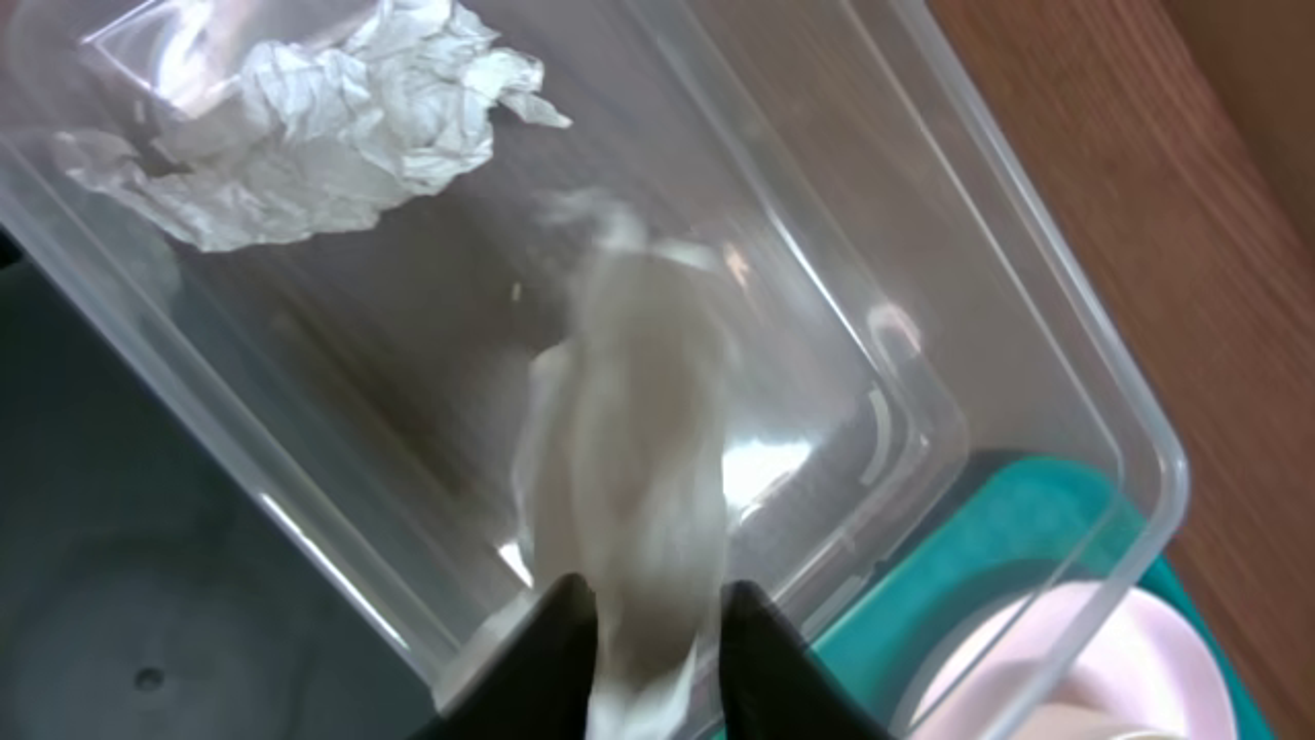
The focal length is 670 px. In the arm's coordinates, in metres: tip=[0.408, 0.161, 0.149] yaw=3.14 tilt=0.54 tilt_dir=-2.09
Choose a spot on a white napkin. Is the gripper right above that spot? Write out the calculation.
White napkin: at (350, 130)
Spot straight below the gripper: (536, 468)
Error right in the image ≈ -0.058 m
Error up in the image ≈ 0.103 m
Image right, in the arm's axes = (cos(yaw), sin(yaw)) = (cos(3.14), sin(3.14)) = (-1.000, 0.002)
Image up, in the arm's axes = (-sin(yaw), cos(yaw)) = (-0.002, -1.000)
Move = error right × image right + error up × image up = -0.058 × (-1.000, 0.002) + 0.103 × (-0.002, -1.000) = (0.058, -0.103) m
Target = tip + move = (0.408, 0.161) + (0.058, -0.103) = (0.466, 0.058) m
Distance to move = √(0.058² + (-0.103)²) = 0.118 m
Lined up (within 0.02 m)? 0.118 ≥ 0.02, so no
